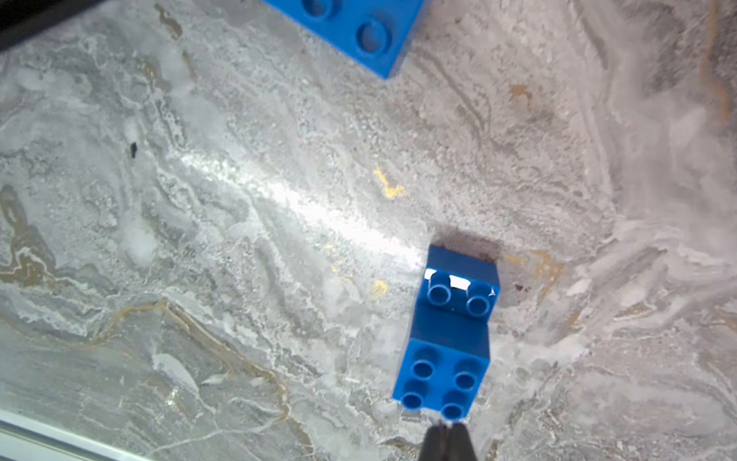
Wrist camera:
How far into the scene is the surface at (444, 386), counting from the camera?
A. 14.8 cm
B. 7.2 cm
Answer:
A
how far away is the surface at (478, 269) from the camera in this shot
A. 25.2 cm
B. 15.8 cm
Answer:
B
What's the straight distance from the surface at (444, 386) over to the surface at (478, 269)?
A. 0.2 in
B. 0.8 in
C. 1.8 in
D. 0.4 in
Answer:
C
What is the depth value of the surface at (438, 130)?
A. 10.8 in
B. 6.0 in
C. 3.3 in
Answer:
B
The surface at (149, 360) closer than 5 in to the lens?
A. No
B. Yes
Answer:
A
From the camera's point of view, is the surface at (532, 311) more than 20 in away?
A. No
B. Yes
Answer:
A
